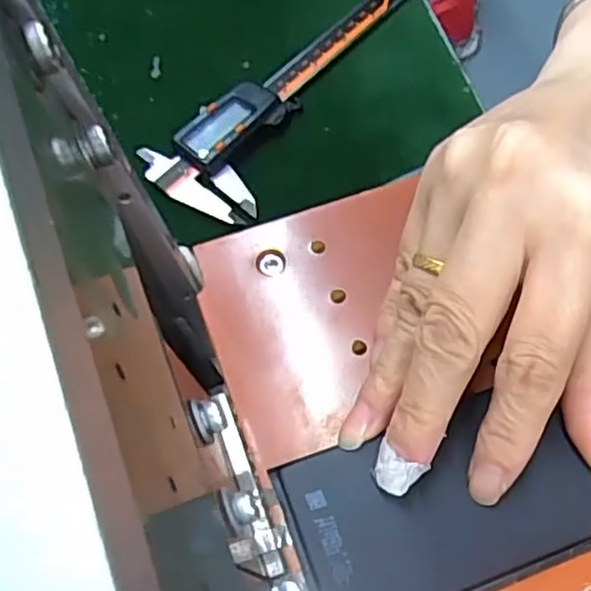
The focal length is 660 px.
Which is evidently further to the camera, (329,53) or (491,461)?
(329,53)

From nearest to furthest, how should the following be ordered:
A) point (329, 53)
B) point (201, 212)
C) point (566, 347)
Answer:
point (566, 347) < point (201, 212) < point (329, 53)

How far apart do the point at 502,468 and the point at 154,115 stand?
31.5cm

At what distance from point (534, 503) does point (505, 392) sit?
3.8 cm

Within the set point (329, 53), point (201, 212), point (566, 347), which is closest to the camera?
point (566, 347)

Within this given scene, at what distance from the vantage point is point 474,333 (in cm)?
16.6

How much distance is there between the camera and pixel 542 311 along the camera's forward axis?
0.158 metres

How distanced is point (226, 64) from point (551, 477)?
33.7cm

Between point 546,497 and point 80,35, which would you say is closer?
point 546,497

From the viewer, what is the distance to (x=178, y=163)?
396mm

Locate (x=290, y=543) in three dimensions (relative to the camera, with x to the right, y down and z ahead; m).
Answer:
(-0.001, 0.072, 0.184)

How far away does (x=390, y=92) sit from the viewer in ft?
1.362

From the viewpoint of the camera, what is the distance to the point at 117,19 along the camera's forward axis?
1.510 ft

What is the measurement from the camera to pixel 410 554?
17.4 centimetres

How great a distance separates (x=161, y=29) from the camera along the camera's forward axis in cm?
45.4

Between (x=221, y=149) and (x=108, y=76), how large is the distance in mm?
94

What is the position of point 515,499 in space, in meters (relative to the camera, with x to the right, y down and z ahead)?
(0.064, 0.059, 0.176)

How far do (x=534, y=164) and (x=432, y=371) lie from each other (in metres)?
0.056

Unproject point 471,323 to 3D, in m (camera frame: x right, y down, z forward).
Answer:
(0.046, 0.007, 0.165)

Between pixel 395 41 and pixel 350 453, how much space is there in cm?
31.1

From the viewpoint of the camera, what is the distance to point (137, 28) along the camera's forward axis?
0.456 m

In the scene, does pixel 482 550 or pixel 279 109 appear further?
pixel 279 109

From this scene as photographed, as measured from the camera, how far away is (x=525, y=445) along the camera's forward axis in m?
0.169
